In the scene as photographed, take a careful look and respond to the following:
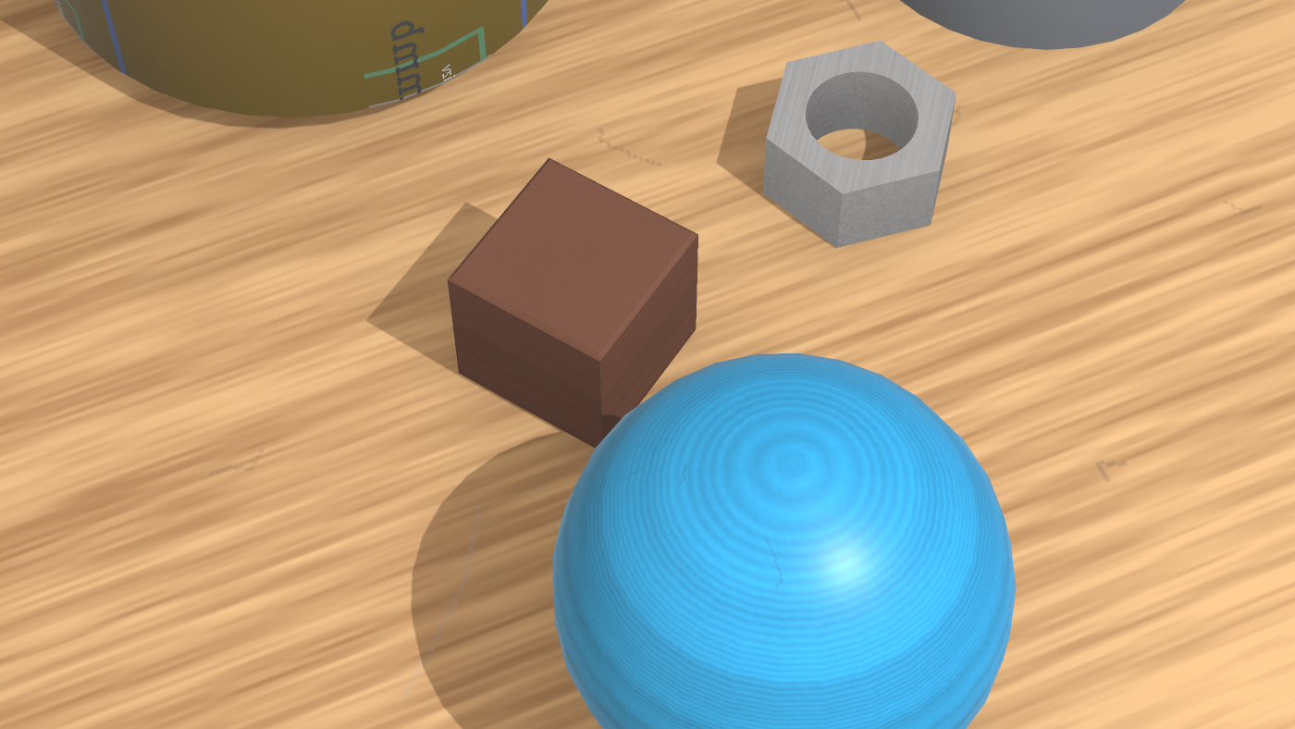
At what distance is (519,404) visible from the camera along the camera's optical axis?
35.2 cm

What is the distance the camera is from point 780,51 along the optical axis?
0.389 m

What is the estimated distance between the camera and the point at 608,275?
335 mm

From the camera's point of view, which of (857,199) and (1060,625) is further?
(857,199)

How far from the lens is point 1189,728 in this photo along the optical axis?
32.6 centimetres

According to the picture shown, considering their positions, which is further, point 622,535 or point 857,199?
point 857,199

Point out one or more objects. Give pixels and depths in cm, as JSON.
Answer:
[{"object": "ball", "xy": [783, 558], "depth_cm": 27.8}]

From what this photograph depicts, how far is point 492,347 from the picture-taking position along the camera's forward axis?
0.343 metres

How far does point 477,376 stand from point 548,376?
0.016m

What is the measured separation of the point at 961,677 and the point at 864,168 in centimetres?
9.7

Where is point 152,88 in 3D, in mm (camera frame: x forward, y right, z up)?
(377, -75, 42)

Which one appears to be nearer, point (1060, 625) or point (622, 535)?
point (622, 535)

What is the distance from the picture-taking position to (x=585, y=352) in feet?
1.079

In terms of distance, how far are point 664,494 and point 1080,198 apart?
0.381 feet

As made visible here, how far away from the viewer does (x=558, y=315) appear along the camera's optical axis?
33.2 cm

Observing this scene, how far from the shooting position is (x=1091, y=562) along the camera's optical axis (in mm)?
339

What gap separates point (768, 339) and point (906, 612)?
0.086 metres

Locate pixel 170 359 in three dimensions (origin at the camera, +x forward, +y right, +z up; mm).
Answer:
(357, -69, 1)
